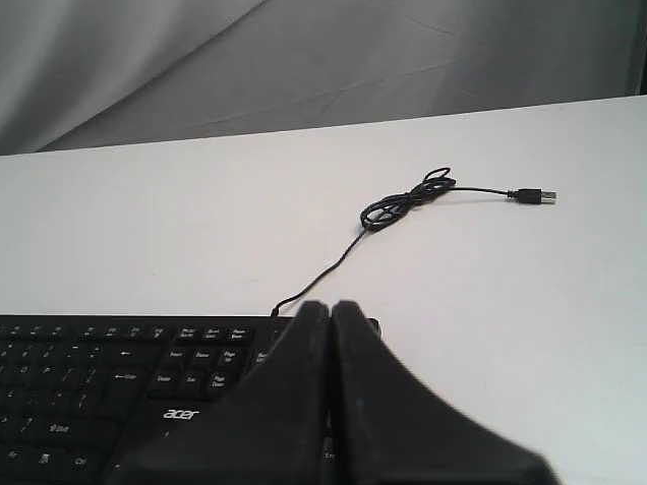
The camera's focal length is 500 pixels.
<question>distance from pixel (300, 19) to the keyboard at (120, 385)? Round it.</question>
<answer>36 in.</answer>
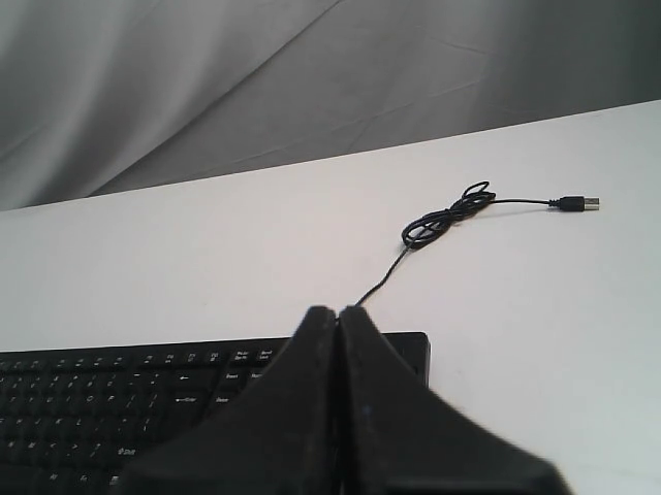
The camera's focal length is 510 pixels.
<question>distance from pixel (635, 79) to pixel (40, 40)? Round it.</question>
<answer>48 in.</answer>
